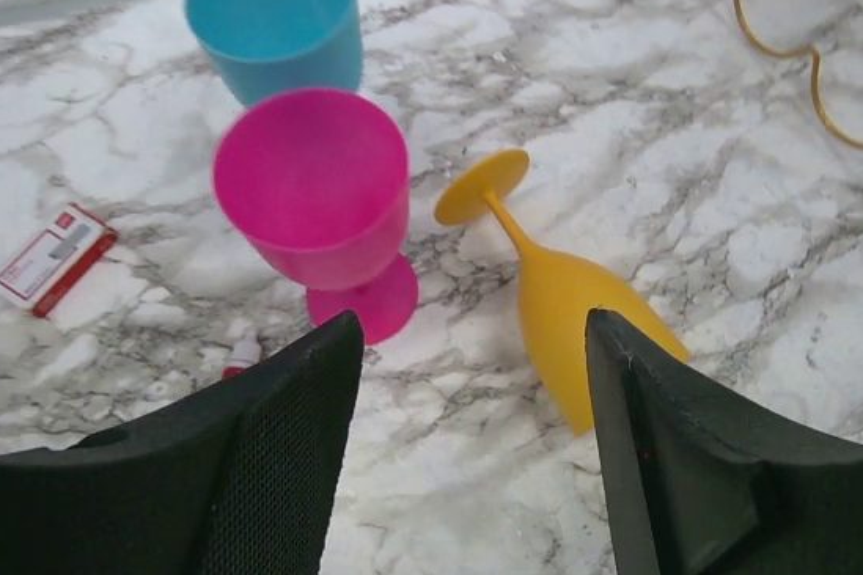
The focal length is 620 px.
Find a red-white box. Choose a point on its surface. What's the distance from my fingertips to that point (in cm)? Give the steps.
Where the fingertips would meet: at (474, 323), depth ≈ 14.9 cm
Red-white box: at (55, 258), depth ≈ 39.4 cm
Forward = object depth - fingertip depth = 39.4 - 14.9 = 24.5 cm
Right of the fingertips ≈ -28.2 cm
Down from the fingertips ≈ -1.1 cm
Straight-line distance = √(forward² + right² + down²) = √(24.5² + (-28.2)² + (-1.1)²) = 37.4 cm
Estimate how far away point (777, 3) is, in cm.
55.3
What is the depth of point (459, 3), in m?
0.524
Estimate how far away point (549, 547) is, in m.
0.363
